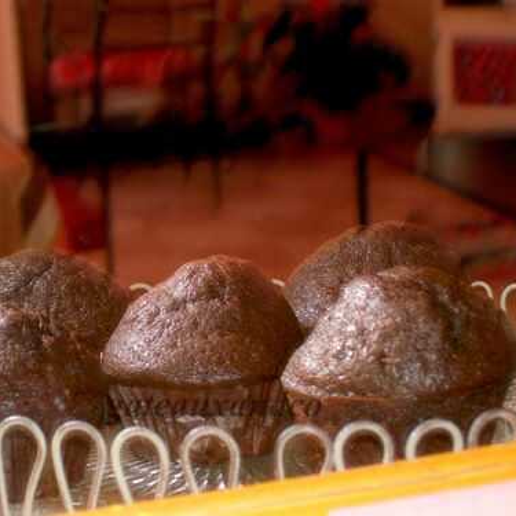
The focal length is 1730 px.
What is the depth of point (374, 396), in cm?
54.5
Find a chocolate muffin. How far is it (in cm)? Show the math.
Location: (403, 355)
Edge pixels: (282, 380), (513, 333)
Size in pixels = √((513 - 282)² + (380 - 333)²) = 236 px
Actual size ≈ 7.5 cm
Depth = focal length · actual size / size in pixels = 1730 · 7.5 / 236 = 55.0 cm
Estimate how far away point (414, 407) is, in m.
0.543
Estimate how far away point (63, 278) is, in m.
0.590
